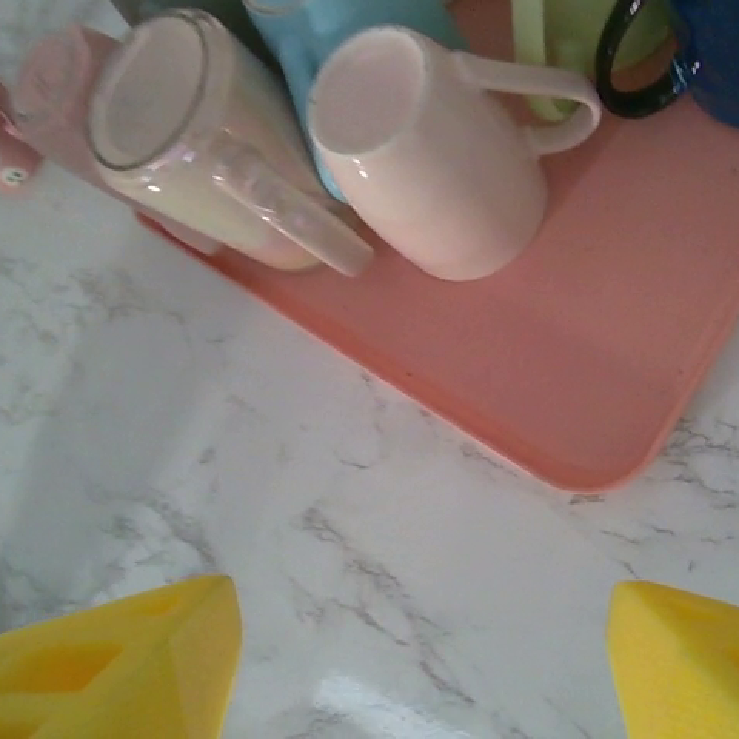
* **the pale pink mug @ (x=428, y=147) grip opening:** 8.1 cm
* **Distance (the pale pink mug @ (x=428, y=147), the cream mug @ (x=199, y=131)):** 9.6 cm
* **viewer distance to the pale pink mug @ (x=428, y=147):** 21.7 cm
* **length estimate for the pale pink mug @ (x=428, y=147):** 11.7 cm
